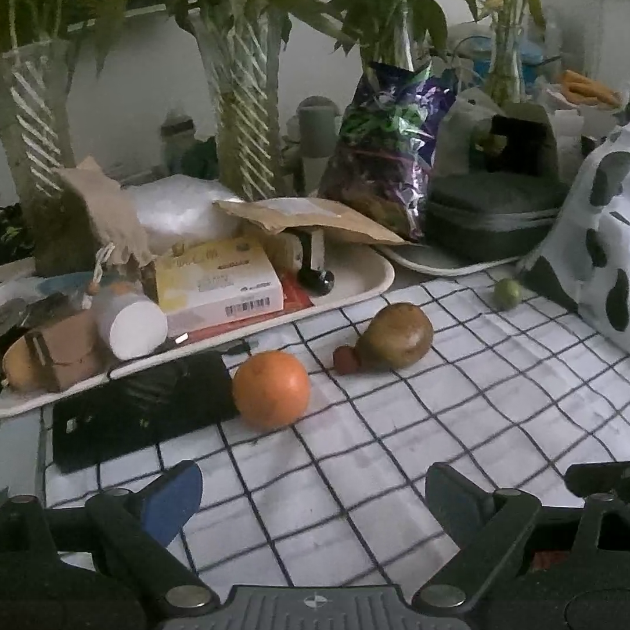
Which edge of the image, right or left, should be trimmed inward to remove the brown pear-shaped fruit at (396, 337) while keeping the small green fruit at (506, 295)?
Left
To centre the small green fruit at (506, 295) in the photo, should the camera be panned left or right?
Right
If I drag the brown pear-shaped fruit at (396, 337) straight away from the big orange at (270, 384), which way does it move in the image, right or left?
Right
